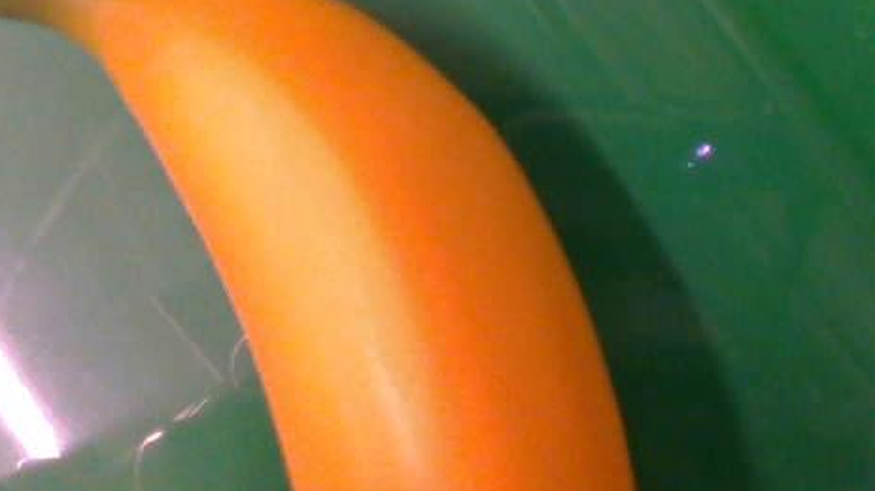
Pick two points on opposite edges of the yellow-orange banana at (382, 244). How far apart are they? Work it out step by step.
True size ≈ 3.5 cm
Edges: (241, 323), (520, 168)
Size in the image = √((520 − 241)² + (323 − 168)²) = 319 px
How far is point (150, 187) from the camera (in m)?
0.152
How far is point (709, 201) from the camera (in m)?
0.148
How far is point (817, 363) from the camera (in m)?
0.148
